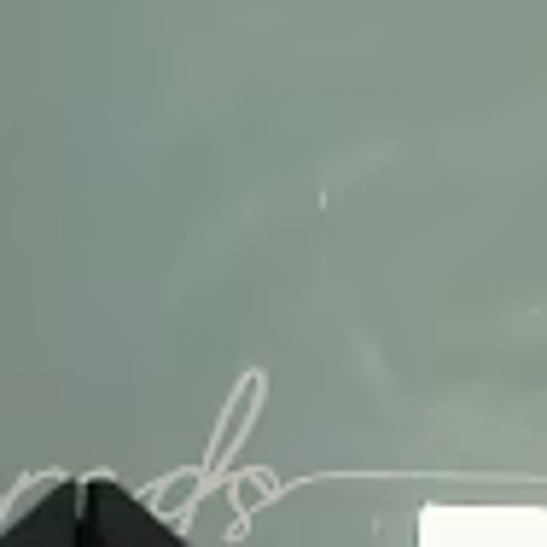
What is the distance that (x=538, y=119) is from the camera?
283 mm

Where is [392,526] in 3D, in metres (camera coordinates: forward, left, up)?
(0.320, -0.027, -0.059)

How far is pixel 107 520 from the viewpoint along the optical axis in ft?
0.578

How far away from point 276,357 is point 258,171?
44 mm

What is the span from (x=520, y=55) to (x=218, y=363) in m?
0.092

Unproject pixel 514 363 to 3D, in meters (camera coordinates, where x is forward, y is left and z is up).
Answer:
(0.304, -0.052, -0.020)

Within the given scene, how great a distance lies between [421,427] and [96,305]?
0.258 ft

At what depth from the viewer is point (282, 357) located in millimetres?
302

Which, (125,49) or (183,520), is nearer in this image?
(125,49)

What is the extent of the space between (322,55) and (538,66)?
4.3 cm

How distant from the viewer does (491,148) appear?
0.285 meters

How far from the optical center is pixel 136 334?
0.979 feet

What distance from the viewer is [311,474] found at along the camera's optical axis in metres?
0.314

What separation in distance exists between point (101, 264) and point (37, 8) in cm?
5.8

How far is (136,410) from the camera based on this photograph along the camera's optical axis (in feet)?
1.004

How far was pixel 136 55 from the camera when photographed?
273mm

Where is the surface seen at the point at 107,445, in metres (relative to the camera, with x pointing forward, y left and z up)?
(0.309, 0.038, -0.040)

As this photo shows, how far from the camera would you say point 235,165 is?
28.4 centimetres

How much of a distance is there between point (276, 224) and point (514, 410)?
2.73 inches
